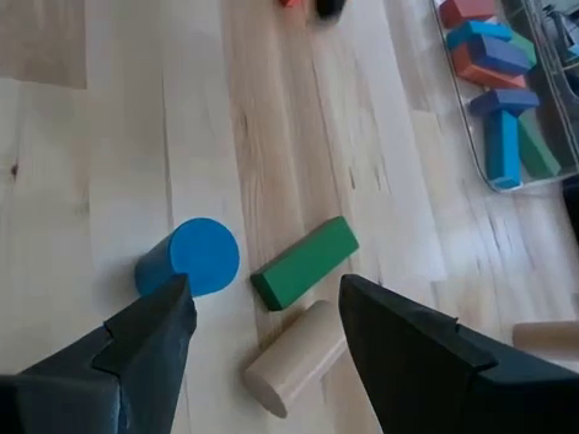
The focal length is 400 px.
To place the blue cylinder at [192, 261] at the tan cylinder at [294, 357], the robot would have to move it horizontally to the right in the image.
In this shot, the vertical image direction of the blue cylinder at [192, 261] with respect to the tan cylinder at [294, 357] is up.
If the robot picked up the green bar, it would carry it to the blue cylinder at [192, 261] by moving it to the left in the frame.
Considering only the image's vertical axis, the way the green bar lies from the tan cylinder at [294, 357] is up.
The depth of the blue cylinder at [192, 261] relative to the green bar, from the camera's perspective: closer.
